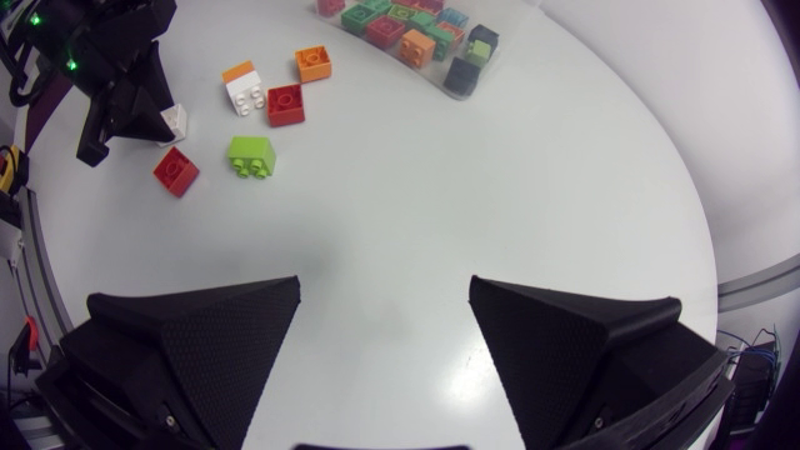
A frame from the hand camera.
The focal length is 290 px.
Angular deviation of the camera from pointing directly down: 19°
